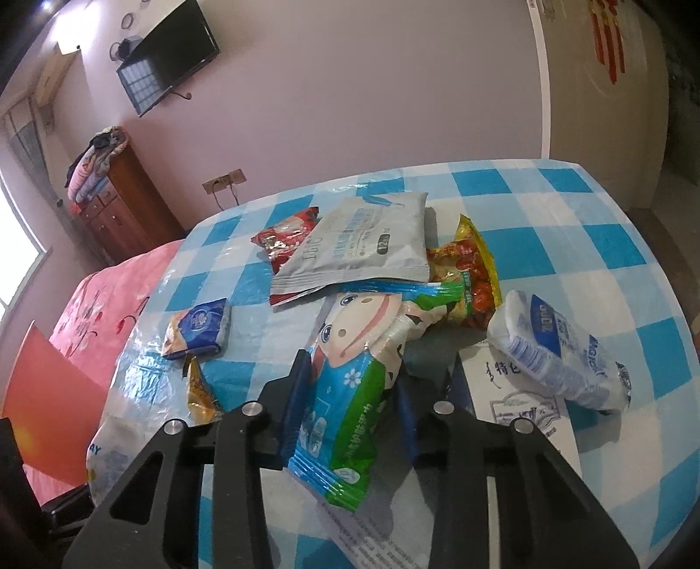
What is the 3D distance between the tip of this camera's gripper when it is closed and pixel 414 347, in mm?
48

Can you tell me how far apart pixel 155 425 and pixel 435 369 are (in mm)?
239

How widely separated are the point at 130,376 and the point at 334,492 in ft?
0.931

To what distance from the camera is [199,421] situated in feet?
0.499

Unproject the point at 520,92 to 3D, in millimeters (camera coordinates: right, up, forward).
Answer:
(755, 887, 781)

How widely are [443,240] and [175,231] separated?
2.178 meters

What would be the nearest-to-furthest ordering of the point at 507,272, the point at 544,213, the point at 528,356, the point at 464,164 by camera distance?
1. the point at 528,356
2. the point at 507,272
3. the point at 544,213
4. the point at 464,164

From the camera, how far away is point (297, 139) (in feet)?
3.947

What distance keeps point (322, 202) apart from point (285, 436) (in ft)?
0.912

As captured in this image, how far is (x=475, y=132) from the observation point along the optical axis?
1.009 meters

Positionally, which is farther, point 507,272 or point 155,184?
point 155,184

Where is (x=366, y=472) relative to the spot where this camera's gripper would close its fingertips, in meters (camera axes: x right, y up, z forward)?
(0.005, -0.035, -0.040)

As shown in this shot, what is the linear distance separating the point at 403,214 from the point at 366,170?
1252 millimetres

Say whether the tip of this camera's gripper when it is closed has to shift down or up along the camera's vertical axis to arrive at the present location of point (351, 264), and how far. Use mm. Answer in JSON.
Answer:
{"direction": "up", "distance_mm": 51}

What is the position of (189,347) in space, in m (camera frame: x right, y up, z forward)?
(-0.142, -0.049, 0.199)

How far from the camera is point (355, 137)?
1.159m

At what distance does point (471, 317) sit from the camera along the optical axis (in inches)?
5.52

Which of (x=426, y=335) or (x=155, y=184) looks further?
(x=155, y=184)

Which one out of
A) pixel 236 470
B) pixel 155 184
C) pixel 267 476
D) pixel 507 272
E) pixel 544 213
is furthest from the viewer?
pixel 155 184

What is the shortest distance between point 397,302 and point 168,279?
0.343 metres

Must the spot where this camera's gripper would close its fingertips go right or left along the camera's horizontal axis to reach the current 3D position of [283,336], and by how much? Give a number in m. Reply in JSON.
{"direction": "left", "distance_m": 0.053}

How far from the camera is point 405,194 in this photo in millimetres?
213

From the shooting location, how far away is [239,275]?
0.865 feet

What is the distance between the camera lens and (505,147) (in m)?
1.024

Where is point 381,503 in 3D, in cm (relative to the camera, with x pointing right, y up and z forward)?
(1.5, -11.0, 10.7)

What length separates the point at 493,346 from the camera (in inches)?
4.42
